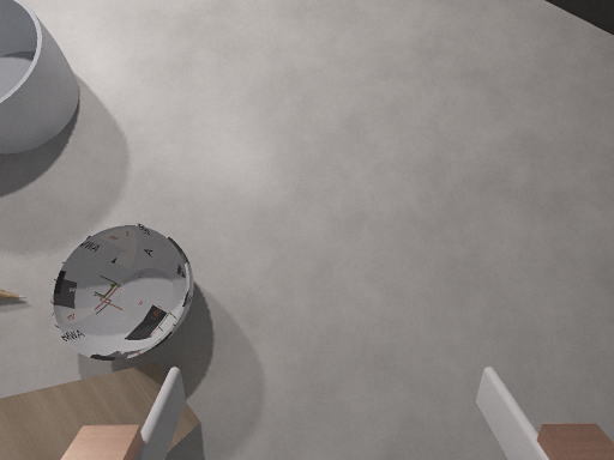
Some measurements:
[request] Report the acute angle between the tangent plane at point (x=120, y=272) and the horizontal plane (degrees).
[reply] 38 deg
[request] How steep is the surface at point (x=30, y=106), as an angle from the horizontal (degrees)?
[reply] 86 deg
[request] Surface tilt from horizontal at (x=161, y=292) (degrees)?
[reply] 0 deg
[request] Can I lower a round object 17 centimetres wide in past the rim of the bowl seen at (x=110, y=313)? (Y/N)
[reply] N
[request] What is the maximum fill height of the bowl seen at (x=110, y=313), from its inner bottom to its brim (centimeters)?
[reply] 5 centimetres
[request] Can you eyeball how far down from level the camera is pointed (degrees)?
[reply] 74 deg
